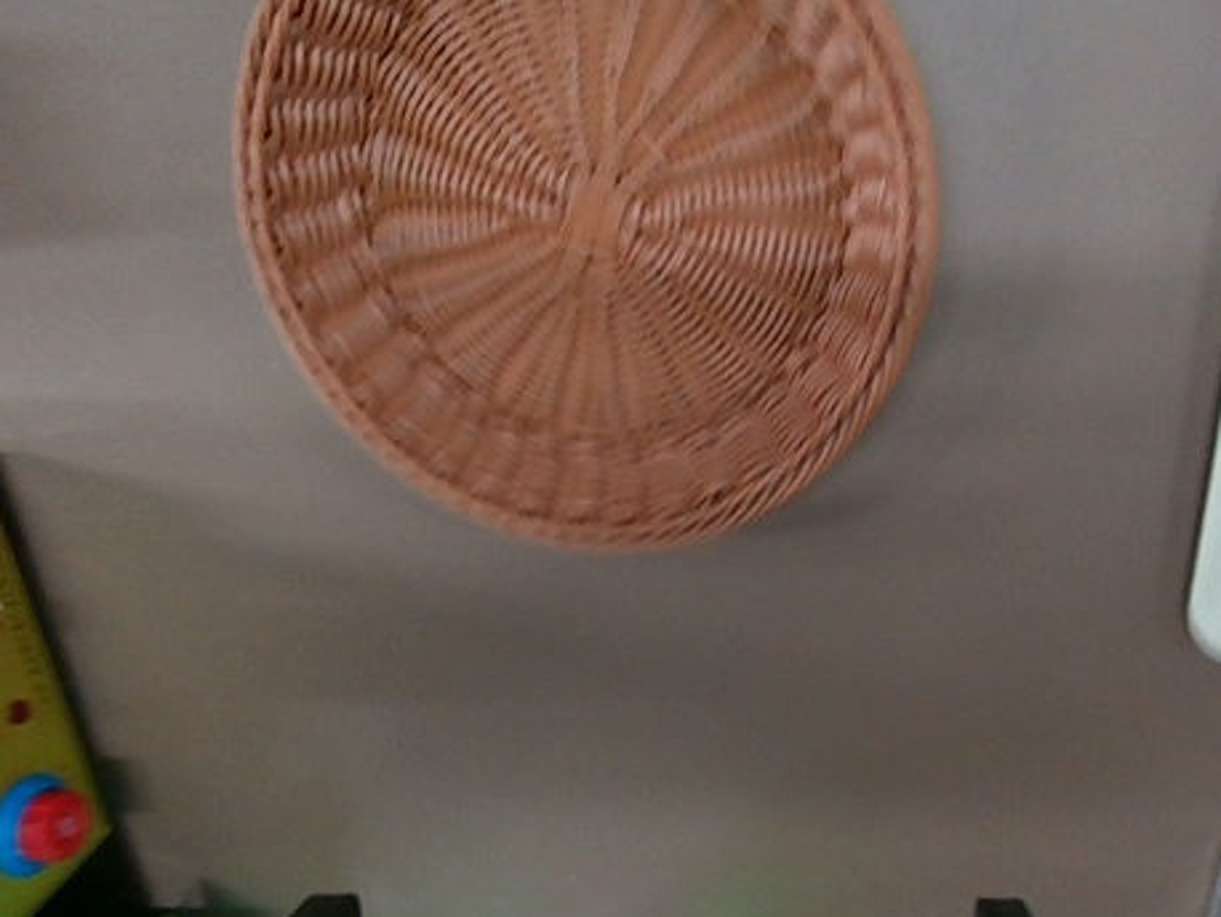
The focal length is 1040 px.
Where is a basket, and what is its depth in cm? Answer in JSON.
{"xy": [590, 187], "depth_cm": 46.2}
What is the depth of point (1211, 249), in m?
0.46
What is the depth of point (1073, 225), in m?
0.46
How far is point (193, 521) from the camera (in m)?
0.57
